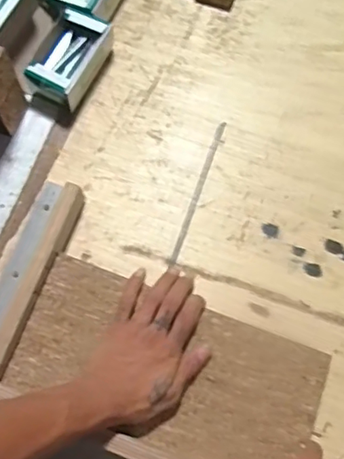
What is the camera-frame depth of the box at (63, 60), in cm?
67.4
